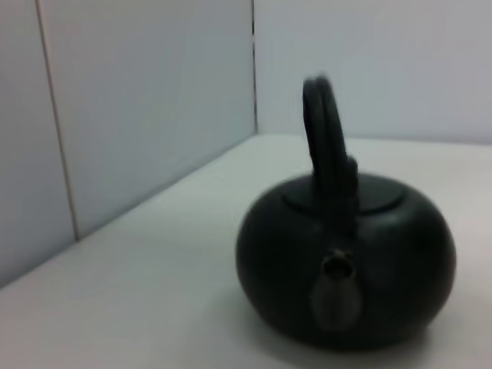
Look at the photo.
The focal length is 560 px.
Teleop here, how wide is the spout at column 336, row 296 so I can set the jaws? 2.4 centimeters
